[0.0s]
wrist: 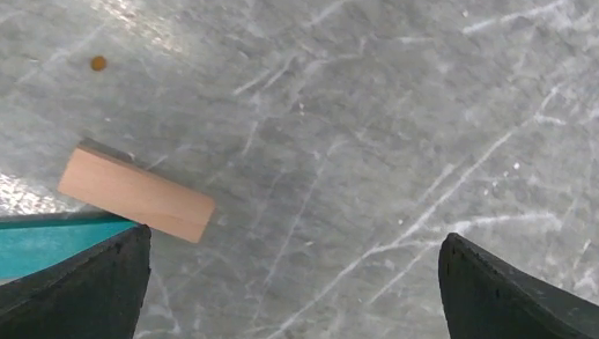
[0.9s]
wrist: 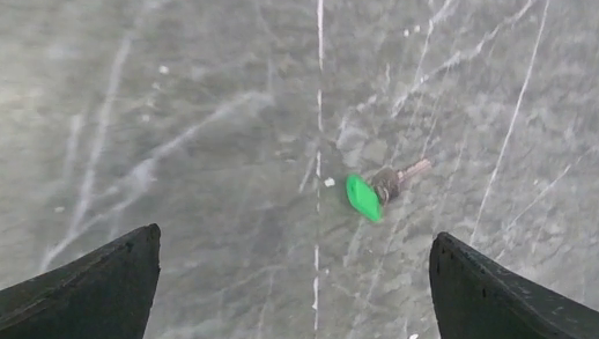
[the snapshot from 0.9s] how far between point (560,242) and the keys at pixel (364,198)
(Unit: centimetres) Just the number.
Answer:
22.5
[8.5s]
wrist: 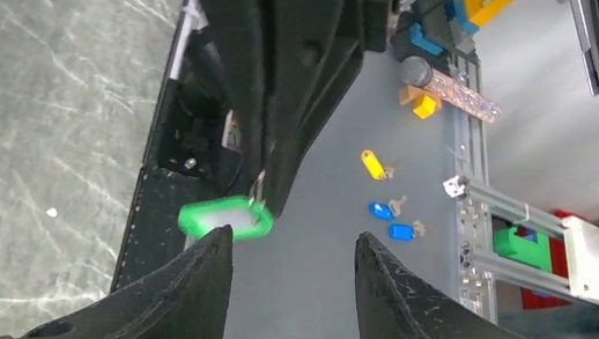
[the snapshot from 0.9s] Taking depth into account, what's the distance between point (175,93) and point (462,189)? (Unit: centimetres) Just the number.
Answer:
22.9
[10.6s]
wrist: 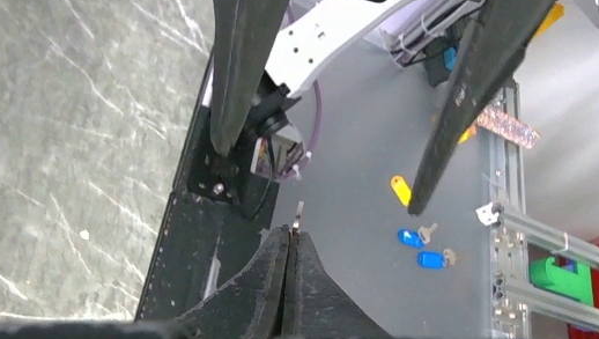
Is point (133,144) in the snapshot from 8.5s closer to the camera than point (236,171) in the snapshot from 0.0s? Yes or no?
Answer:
no
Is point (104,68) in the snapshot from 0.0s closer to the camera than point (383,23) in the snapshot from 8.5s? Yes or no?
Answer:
no
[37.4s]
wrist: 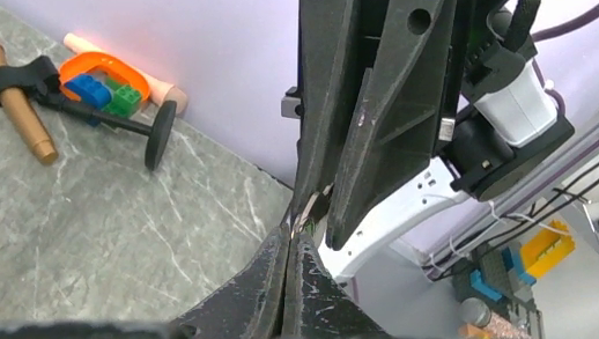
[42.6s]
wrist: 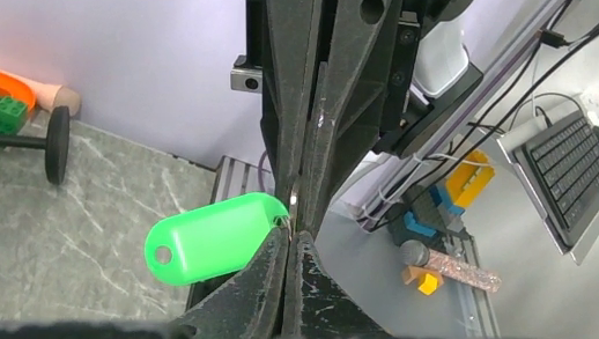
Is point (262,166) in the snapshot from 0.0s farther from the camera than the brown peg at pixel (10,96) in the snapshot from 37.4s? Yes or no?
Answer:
no
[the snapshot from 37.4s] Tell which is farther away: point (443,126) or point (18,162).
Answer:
point (18,162)
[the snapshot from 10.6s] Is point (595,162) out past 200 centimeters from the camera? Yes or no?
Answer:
no
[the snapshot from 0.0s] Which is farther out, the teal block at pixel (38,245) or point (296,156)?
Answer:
point (296,156)
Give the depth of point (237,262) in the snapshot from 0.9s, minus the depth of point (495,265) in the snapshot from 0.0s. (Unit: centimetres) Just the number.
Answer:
20.4
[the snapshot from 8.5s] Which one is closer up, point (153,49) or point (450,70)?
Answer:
point (153,49)
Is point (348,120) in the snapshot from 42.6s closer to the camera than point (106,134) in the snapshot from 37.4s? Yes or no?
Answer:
yes
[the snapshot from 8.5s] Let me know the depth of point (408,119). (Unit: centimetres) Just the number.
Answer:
83.4
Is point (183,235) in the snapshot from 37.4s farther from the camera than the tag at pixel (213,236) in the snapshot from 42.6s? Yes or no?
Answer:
yes
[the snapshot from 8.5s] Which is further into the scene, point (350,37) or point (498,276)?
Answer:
point (498,276)
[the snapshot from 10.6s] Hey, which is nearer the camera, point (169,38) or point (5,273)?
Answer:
point (5,273)
